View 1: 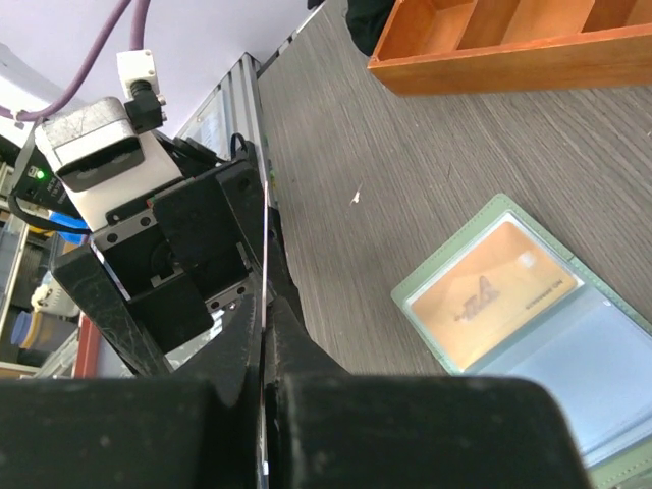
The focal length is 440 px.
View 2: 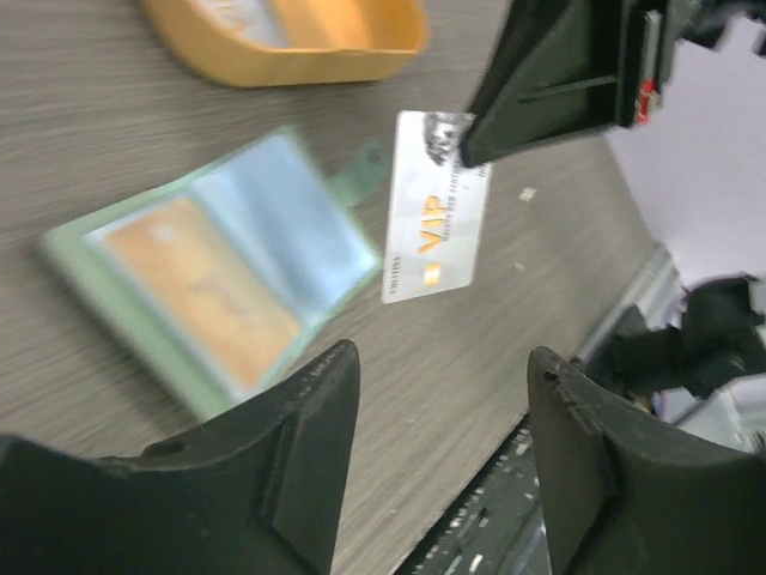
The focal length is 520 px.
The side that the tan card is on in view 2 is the left.
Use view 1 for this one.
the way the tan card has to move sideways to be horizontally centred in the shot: left.
